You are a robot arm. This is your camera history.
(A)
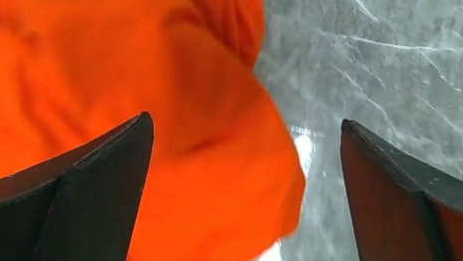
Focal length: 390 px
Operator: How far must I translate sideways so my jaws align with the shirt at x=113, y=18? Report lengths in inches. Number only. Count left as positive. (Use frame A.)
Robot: 2.8
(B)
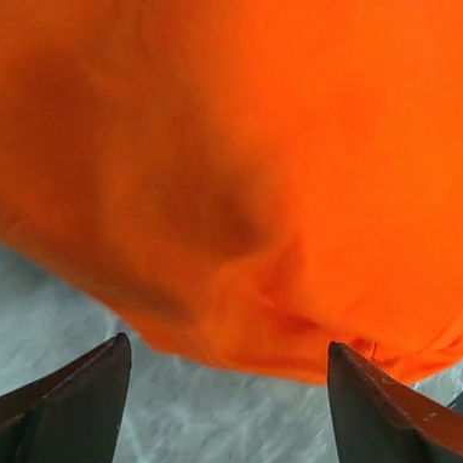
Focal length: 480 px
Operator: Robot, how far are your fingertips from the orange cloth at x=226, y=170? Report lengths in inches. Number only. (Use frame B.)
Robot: 2.4
